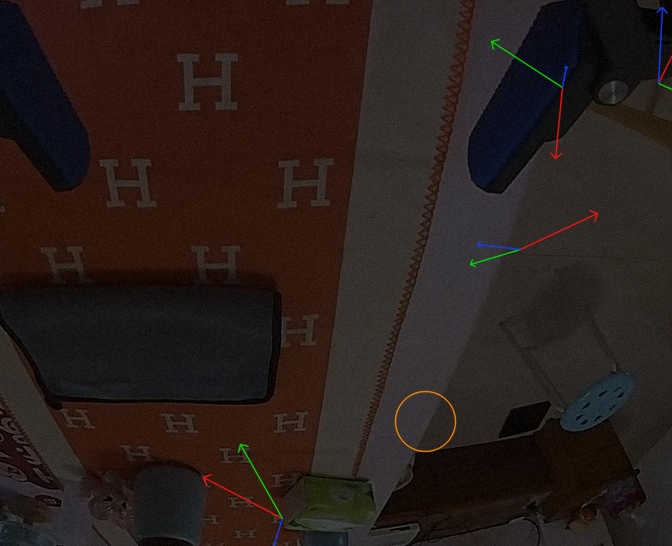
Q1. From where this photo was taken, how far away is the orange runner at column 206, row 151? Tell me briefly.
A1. 34.6 cm or so.

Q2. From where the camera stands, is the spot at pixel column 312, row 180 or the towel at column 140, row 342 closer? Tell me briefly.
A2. The nearer one is the spot at pixel column 312, row 180.

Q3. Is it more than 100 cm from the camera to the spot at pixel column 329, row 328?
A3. no

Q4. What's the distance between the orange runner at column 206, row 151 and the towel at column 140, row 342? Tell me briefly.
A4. Roughly 22.1 cm in a straight line.

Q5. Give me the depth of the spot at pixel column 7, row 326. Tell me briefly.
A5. It's 37.6 cm away.

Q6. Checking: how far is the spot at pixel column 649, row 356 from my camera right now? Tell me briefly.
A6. Roughly 212.9 cm from the viewpoint.

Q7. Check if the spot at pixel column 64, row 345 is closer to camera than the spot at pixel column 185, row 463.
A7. yes

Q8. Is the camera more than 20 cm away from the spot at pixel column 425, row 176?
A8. yes

